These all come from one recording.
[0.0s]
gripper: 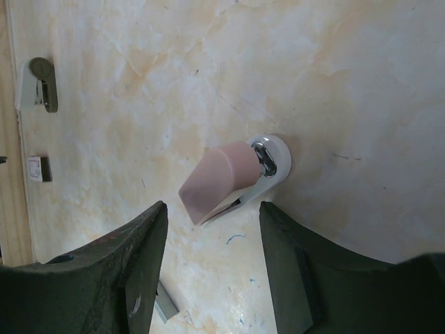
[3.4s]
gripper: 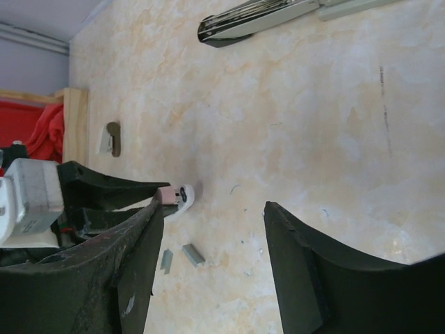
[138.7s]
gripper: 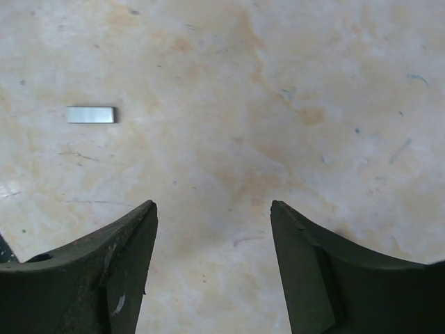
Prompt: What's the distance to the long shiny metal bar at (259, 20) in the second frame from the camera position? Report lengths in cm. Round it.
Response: 25 centimetres

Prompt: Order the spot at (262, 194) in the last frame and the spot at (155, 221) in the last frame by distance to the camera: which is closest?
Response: the spot at (155, 221) in the last frame

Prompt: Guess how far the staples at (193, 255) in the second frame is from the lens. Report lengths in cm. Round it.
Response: 35 centimetres

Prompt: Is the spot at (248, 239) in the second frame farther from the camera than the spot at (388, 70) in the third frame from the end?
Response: yes

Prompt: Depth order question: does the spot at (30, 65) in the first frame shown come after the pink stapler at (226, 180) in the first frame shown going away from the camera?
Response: yes

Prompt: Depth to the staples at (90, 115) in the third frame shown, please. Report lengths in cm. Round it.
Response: 21 centimetres

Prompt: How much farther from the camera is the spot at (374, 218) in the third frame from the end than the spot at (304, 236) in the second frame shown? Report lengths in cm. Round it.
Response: 2 centimetres

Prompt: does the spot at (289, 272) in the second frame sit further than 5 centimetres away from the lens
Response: yes

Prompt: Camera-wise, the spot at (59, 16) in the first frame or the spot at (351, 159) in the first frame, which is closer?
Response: the spot at (351, 159) in the first frame

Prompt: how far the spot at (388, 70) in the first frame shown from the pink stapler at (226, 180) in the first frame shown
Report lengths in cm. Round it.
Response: 8 centimetres

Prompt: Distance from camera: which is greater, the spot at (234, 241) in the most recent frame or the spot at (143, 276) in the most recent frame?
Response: the spot at (234, 241) in the most recent frame

